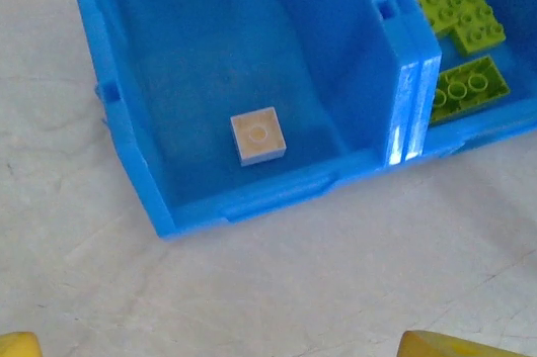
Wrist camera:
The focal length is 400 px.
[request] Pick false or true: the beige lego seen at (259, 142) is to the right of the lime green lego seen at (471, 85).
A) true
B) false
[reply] B
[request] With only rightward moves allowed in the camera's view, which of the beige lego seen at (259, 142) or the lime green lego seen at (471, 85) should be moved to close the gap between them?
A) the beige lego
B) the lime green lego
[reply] A
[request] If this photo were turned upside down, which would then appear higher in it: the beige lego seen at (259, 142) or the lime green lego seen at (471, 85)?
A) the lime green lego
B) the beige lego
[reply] B
